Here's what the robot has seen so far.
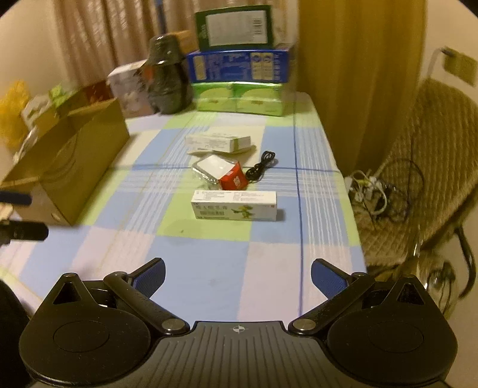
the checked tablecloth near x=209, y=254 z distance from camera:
30.8 centimeters
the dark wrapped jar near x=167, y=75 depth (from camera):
55.0 centimeters
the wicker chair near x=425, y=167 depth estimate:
52.0 centimeters
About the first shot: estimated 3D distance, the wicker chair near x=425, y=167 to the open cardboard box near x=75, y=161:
94.6 centimeters
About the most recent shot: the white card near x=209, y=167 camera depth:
39.0 centimeters
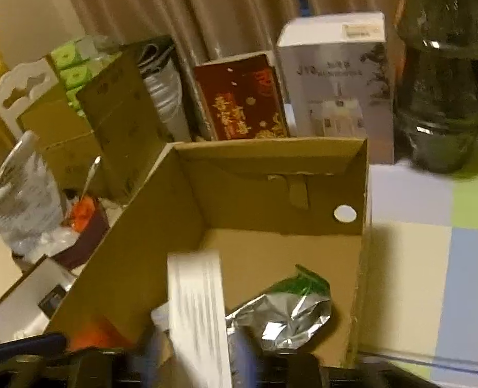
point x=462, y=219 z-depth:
39.7 centimeters
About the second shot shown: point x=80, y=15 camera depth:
155.7 centimeters
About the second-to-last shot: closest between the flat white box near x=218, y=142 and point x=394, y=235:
the flat white box near x=218, y=142
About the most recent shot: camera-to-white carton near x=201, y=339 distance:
11.8 centimeters
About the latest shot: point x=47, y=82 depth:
126.6 centimeters
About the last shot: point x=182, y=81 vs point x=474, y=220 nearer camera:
point x=474, y=220
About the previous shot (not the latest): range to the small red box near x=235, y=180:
36.7 centimeters
